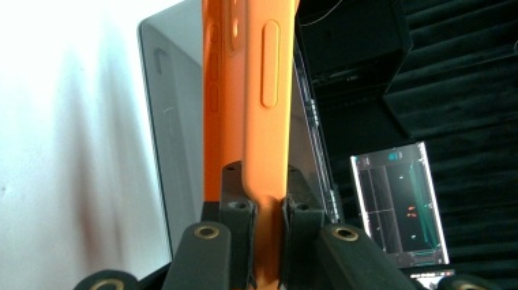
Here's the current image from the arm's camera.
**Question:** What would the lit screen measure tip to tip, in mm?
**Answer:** 599 mm

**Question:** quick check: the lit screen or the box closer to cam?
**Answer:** the box

